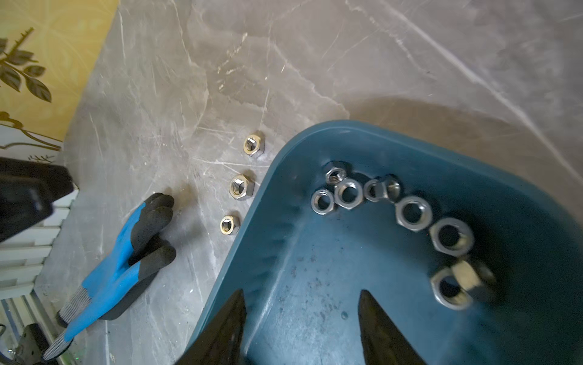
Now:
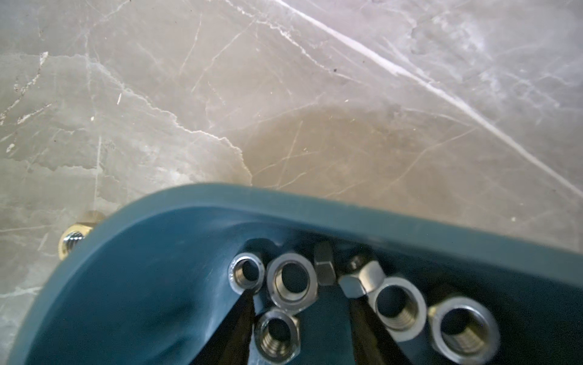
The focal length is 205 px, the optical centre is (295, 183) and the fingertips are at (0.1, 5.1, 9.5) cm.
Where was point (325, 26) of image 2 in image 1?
[431, 39]
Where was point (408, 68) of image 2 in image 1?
[486, 79]
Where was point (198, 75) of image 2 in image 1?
[333, 61]
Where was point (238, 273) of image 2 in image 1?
[334, 179]
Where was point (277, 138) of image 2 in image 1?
[374, 110]
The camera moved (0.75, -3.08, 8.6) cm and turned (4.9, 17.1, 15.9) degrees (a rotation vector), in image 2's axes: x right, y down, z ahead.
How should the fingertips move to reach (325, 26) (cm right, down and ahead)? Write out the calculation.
Match in image 1: (431, 39)
Lens distortion: small, but non-square pixels can throw off triangulation
Estimated depth ~ 12.8 cm
Right of the camera ~ 1.9 cm
Down from the camera ~ -9.1 cm
Offset = (right, down, depth) - fingertips = (1.9, -9.1, 12.8) - (0.1, 5.1, 9.5) = (1.8, -14.2, 3.3) cm
Between the fingers? no
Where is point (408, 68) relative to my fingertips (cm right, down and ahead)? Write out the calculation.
Match in image 1: (486, 79)
Lens distortion: small
Without the rotation = (486, 79) rotated by (-4.9, -17.1, -15.9) degrees = (366, 85)
Disparity in x = 366 - 408 = -42 px
Pixels from centre = 366 - 295 = 71 px
Depth = (focal length * move right - pixels from centre * move ahead) / disparity = (205 * 0.75 - 71 * 8.6) / (-42) = (153.75 - 610.6) / (-42) = -456.85 / (-42) = 10.9 cm
Right of the camera ~ 6.0 cm
Down from the camera ~ -5.7 cm
Offset = (right, down, depth) - fingertips = (6.0, -5.7, 10.9) - (0.1, 5.1, 9.5) = (5.9, -10.8, 1.4) cm
Between the fingers? no
